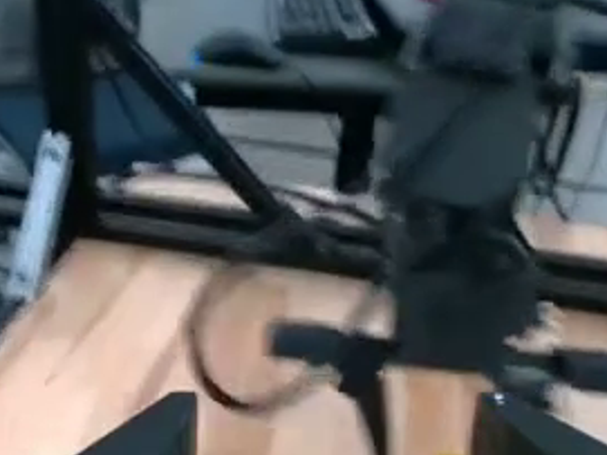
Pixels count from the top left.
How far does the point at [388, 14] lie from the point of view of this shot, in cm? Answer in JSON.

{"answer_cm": 108.6}

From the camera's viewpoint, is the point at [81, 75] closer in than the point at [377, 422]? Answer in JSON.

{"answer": false}

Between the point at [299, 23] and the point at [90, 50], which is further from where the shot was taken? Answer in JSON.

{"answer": "point at [299, 23]"}

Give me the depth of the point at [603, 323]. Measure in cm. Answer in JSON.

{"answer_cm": 66.6}

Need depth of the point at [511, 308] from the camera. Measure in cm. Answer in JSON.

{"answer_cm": 33.8}

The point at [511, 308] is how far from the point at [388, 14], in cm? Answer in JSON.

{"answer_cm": 82.2}

